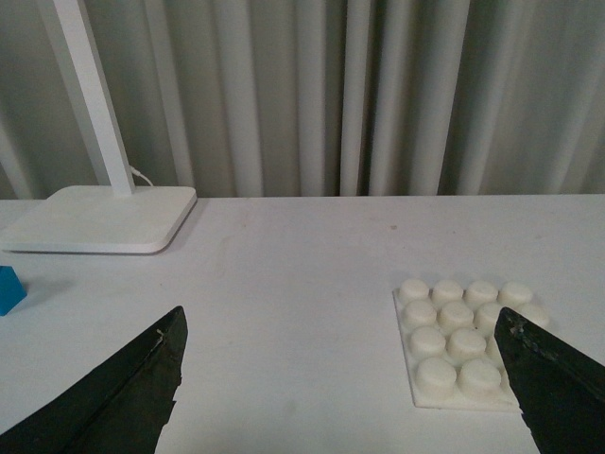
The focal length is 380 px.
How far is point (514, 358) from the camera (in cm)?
9.2
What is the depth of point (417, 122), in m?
0.55
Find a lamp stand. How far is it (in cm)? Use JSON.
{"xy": [99, 218], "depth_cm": 48.3}
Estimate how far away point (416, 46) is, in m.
0.51
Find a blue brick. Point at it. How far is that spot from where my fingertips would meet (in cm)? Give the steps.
Where the fingertips would meet: at (332, 316), depth ≈ 10.0 cm
Blue brick: at (8, 288), depth ≈ 35.5 cm
Ahead = object depth − fingertip depth = 35.5 − 10.0 = 25.5 cm
Right of the fingertips ≈ -28.9 cm
Down from the fingertips ≈ 3.2 cm
Total distance = √(ahead² + right² + down²) = √(25.5² + (-28.9)² + 3.2²) = 38.7 cm
